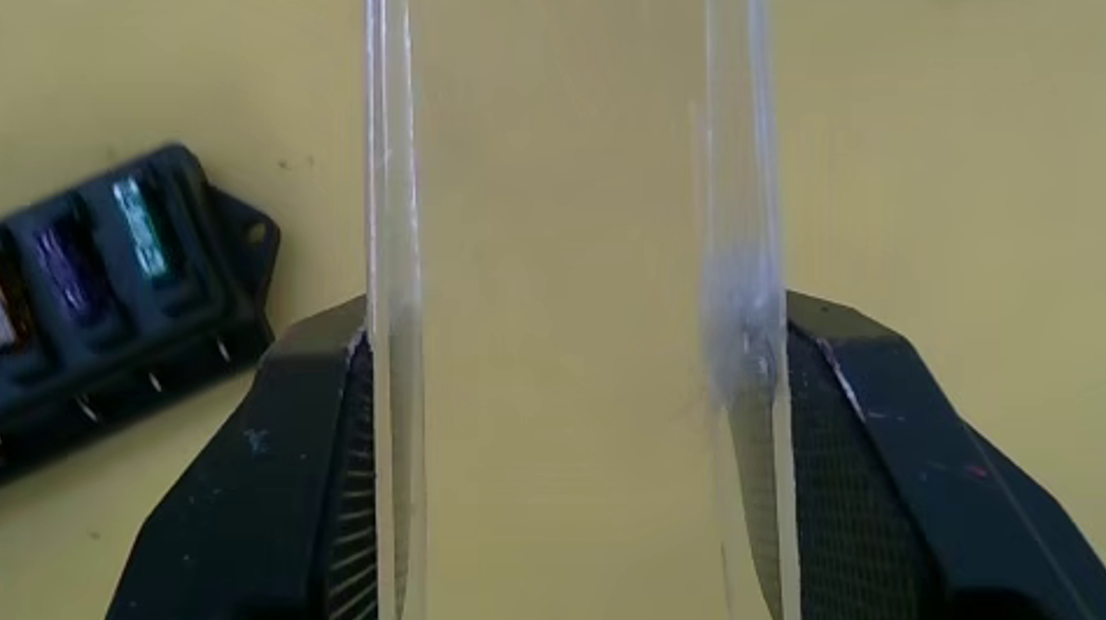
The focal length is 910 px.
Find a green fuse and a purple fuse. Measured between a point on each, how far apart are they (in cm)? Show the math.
Green fuse: at (155, 248), depth ≈ 17.0 cm
Purple fuse: at (66, 255), depth ≈ 16.8 cm
Gap in the image plane ≈ 1.6 cm
Depth gap = 17.0 − 16.8 = 0.2 cm
Straight-line distance = √(gap in the image plane² + depth gap²) = √(1.6² + 0.2²) = 1.6 cm
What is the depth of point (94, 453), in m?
0.190
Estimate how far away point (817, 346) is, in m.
0.075
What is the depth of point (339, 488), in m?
0.065
